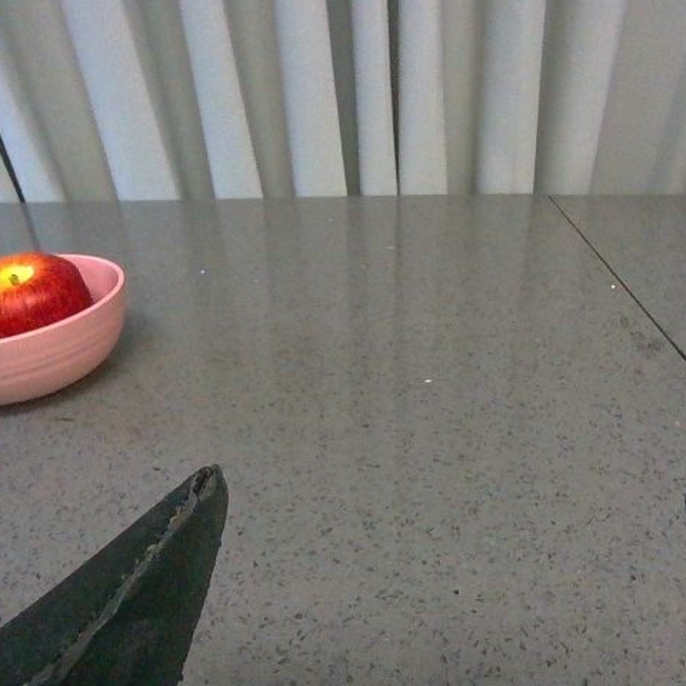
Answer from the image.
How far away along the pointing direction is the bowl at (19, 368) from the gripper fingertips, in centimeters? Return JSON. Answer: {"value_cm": 16.4}
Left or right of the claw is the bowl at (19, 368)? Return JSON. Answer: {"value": "left"}
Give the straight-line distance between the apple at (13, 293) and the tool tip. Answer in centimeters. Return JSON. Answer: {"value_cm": 30.9}
